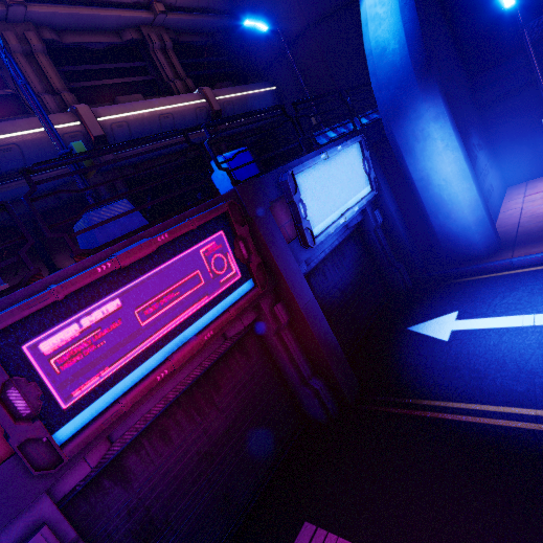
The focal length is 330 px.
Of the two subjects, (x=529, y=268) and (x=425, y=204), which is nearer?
(x=529, y=268)

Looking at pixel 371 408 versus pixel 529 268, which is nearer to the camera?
pixel 371 408

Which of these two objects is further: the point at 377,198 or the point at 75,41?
the point at 75,41

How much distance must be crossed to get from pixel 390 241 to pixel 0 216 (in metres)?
10.8

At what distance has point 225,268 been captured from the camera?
5050 millimetres

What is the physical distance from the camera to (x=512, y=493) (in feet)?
13.9

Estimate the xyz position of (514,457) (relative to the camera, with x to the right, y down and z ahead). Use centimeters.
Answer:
(317, 243, 459)

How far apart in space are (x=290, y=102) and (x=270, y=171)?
1106cm

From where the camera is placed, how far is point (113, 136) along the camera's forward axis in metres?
9.91

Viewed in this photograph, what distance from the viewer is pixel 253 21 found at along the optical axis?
12.6m

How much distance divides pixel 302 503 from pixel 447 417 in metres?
2.69

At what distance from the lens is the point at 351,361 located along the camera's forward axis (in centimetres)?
831

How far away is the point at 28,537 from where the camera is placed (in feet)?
11.1

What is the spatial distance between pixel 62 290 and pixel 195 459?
11.4ft

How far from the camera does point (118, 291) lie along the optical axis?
12.5ft

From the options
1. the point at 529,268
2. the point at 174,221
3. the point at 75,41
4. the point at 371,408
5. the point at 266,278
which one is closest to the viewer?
the point at 174,221

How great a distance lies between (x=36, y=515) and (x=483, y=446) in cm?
562

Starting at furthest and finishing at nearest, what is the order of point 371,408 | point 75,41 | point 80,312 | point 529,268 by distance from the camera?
point 75,41 > point 529,268 > point 371,408 > point 80,312

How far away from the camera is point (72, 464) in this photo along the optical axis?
3614 millimetres

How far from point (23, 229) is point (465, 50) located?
15.8 metres

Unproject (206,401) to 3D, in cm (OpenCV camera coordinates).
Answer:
(-108, 214, 558)

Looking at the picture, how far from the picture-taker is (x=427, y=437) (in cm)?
545

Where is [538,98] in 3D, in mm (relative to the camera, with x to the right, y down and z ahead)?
(9402, -6124, 11973)
